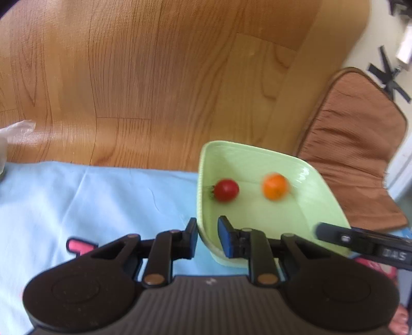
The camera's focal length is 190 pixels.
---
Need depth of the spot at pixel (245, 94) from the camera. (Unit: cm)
25.2

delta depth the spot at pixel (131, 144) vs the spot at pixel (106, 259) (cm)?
20.0

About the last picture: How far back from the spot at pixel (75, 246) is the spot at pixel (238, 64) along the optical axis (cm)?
6.8

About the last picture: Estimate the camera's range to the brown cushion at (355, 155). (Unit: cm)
33.0

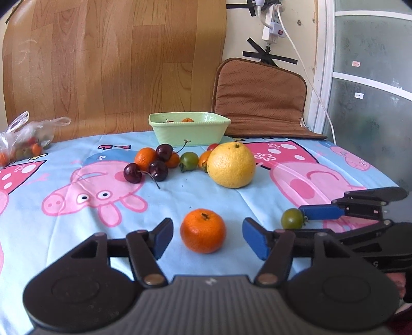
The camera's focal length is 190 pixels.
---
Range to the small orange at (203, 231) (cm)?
15.5

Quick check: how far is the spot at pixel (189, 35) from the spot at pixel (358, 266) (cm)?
59.1

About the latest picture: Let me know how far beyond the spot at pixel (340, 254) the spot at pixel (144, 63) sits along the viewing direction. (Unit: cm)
37.9

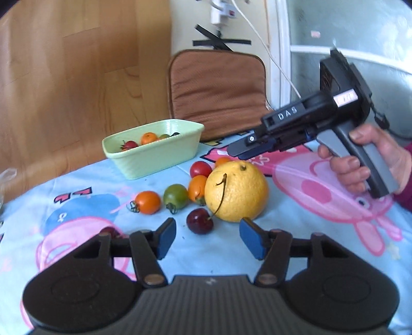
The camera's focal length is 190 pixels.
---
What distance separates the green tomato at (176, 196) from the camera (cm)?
21.1

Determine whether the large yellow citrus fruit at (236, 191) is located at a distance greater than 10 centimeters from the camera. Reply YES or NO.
YES

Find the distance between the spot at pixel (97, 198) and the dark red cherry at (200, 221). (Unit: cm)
17.6

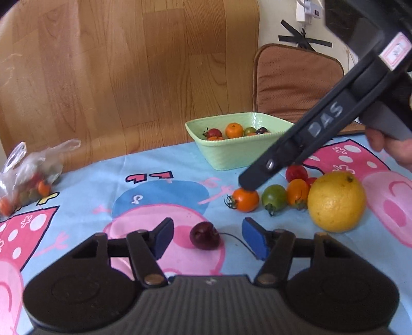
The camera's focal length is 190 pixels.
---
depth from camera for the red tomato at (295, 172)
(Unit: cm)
23.2

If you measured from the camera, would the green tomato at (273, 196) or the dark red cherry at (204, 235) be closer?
dark red cherry

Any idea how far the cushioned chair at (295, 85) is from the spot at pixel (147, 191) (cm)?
47.5

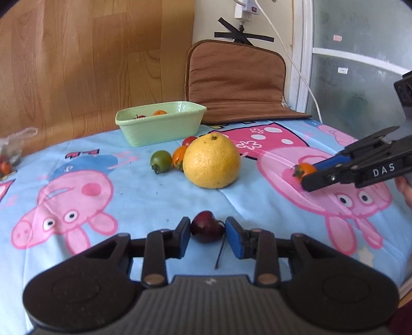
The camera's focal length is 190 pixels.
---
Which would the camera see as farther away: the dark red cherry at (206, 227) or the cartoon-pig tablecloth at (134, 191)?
cartoon-pig tablecloth

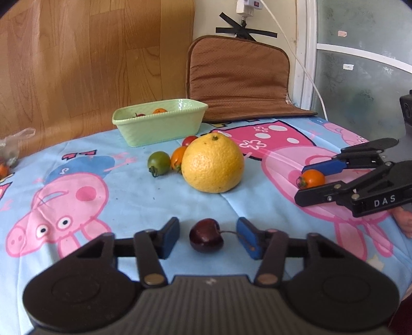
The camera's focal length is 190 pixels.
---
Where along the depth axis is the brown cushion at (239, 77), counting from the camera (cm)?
52.3

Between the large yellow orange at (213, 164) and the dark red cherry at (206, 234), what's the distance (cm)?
6.8

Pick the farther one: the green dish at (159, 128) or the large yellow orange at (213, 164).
green dish

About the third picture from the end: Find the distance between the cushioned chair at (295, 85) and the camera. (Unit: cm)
46.0

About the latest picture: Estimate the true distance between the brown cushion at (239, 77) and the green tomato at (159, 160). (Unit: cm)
43.7

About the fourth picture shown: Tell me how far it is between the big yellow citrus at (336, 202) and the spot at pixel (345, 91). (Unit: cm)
11.3

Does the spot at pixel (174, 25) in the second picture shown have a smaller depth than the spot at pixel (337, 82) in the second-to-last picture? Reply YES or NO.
YES

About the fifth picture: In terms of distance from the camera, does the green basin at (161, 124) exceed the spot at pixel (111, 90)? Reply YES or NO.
NO

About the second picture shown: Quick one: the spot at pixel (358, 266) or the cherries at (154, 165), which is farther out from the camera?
cherries at (154, 165)

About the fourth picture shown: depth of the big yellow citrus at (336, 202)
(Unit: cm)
14.7

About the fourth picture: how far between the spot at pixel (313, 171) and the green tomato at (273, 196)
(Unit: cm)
11.7

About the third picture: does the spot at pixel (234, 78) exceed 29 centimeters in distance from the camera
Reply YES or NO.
YES

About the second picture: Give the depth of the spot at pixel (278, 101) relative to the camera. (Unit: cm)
62.3

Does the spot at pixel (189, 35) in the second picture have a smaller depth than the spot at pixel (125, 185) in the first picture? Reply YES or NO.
NO

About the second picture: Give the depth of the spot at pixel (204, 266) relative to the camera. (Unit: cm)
15.4

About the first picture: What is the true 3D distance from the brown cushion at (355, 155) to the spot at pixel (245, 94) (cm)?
28.6

